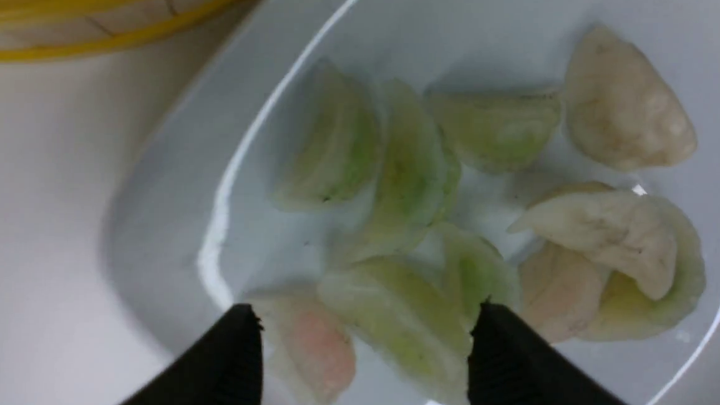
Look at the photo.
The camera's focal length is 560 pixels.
Operator: Give a pixel on a green dumpling, and its distance along the optical axis in metres.
Robot: [404, 322], 0.18 m
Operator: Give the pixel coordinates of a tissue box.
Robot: This photo doesn't show any tissue box.
